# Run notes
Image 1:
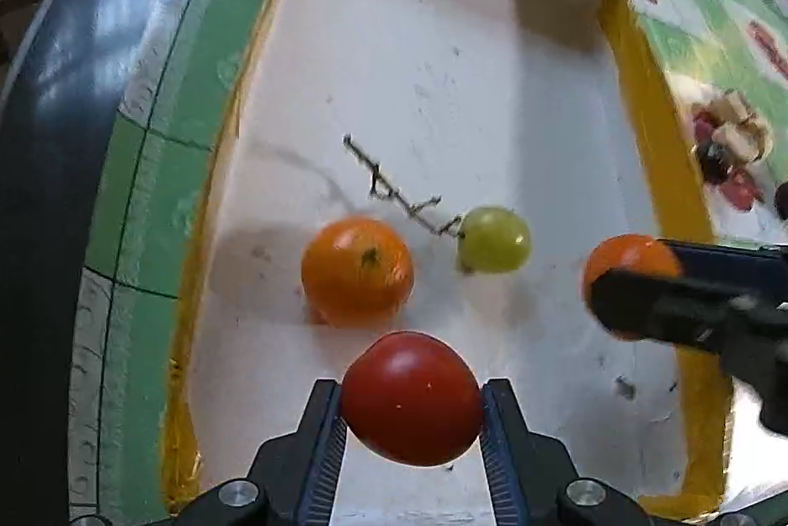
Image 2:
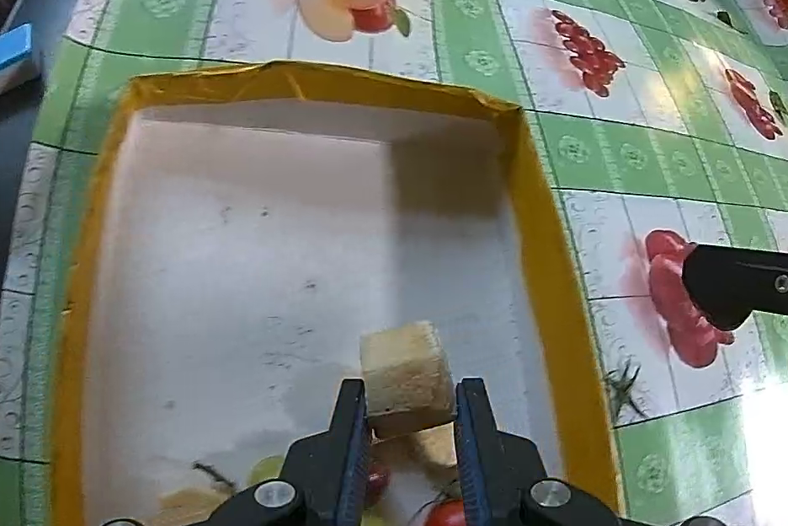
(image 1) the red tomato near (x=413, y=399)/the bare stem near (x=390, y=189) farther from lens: The bare stem
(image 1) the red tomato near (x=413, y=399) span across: 0.032 m
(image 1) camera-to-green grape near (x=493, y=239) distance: 0.186 m
